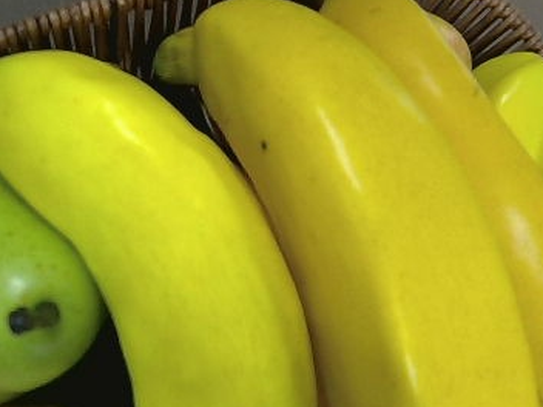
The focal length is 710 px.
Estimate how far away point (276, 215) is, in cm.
14.8
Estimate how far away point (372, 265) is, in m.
0.134
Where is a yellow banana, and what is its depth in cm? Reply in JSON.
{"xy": [423, 359], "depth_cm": 13.2}
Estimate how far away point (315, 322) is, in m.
0.142
